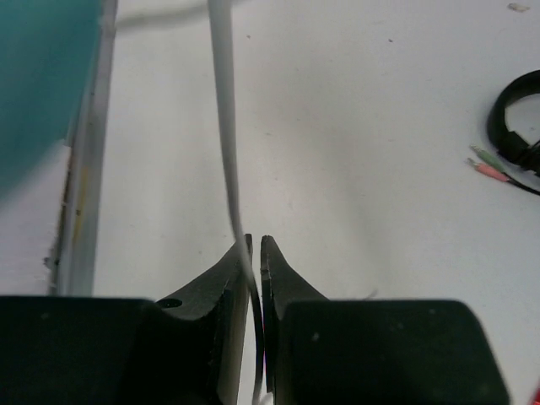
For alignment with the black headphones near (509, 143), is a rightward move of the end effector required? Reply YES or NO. YES
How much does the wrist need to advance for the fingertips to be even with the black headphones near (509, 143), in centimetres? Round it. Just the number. 21
